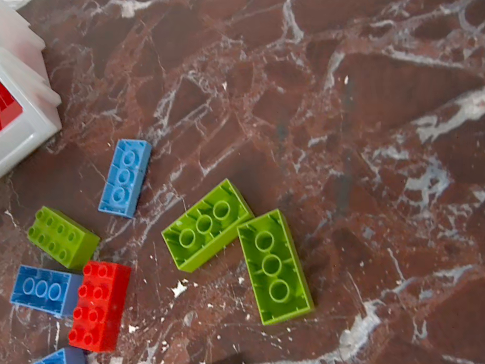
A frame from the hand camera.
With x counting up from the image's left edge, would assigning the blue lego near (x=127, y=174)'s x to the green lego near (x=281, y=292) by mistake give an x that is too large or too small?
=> too small
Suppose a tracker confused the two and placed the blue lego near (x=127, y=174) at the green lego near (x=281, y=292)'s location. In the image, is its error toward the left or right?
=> right
